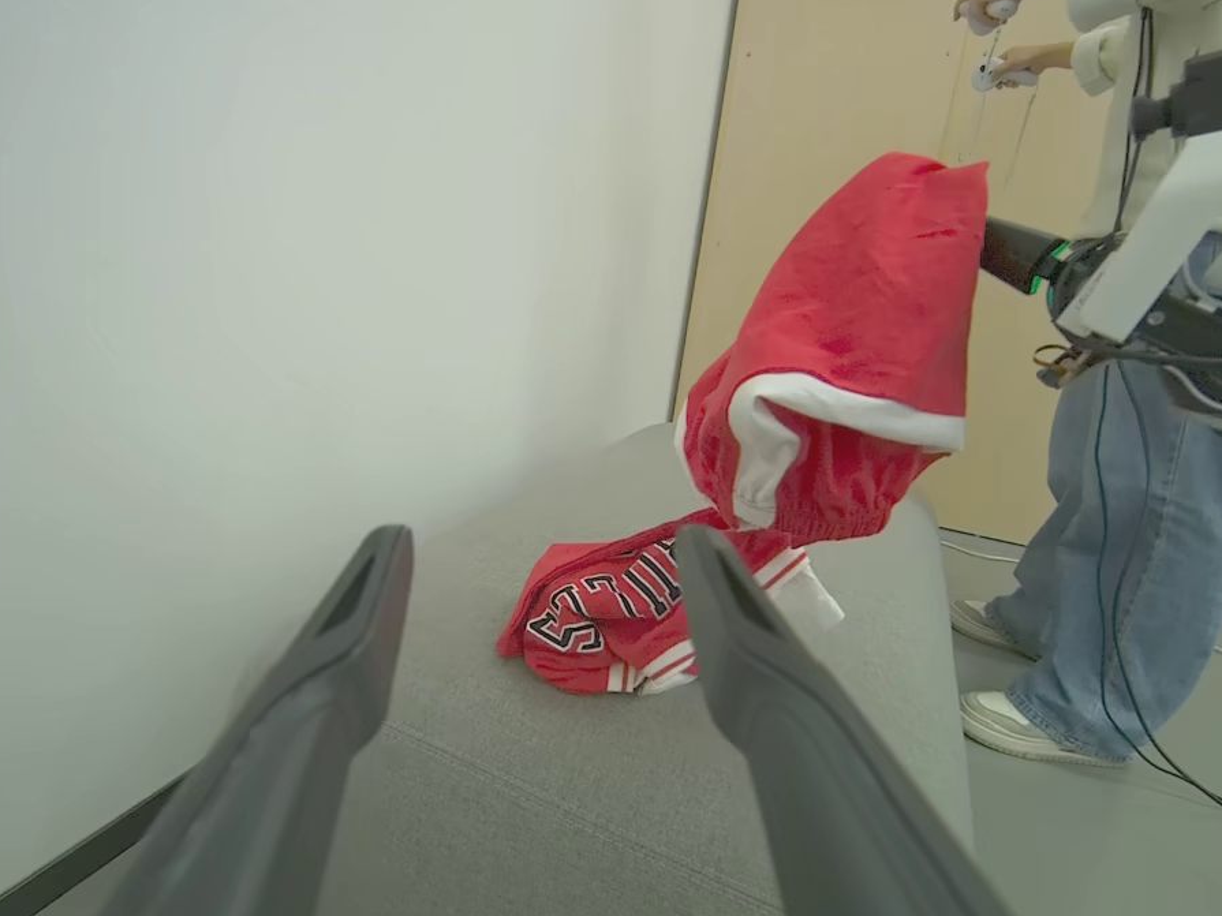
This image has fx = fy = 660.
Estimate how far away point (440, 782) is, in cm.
46.0
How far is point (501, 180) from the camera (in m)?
1.093
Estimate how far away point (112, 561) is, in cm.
67.5
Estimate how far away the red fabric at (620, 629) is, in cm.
49.3
